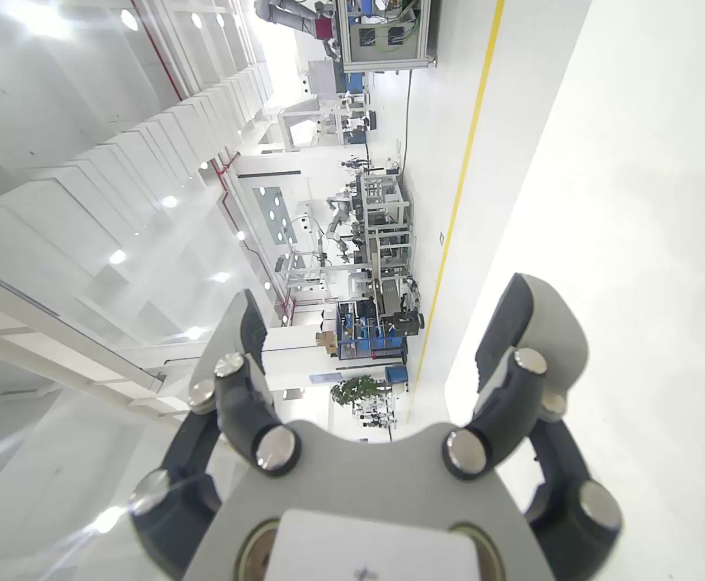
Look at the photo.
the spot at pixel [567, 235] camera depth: 9.7 in
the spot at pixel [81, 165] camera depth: 114.4 in
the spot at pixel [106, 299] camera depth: 141.7 in
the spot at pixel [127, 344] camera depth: 155.5 in
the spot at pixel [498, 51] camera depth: 52.8 in
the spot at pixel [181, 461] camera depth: 3.0 in
